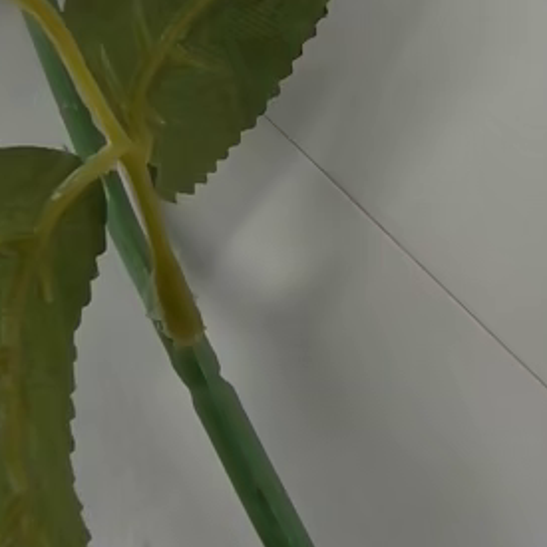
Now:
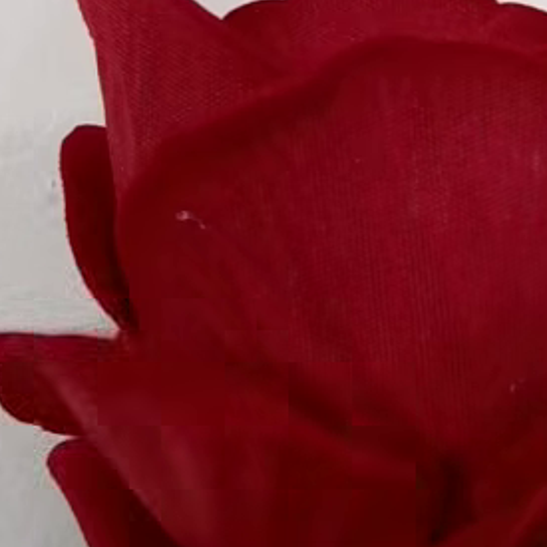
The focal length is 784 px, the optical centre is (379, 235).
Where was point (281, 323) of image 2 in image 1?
out of view
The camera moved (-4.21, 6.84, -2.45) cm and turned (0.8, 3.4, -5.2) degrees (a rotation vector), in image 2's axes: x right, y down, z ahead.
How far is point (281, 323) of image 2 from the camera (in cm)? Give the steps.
Same point in image 1: out of view, so can't triangulate
Depth by eye ~ 7.7 cm
